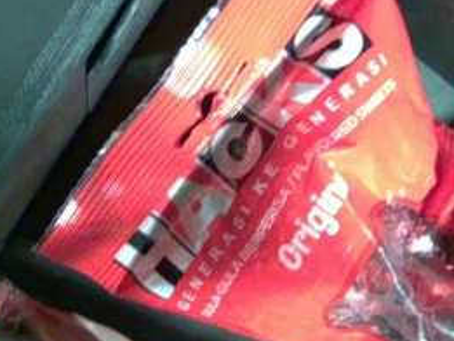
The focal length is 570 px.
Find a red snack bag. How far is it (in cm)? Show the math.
Location: (277, 138)
Edge pixels: (185, 312), (398, 11)
Span in pixels = sqrt((398 - 185)^2 + (312 - 11)^2) = 369 px
Physical span: about 9.5 cm
Depth = focal length * physical span / span in pixels = 570 * 9.5 / 369 = 14.7 cm
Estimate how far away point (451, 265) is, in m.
0.147
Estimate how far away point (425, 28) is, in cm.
16.3
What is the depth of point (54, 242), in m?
0.139
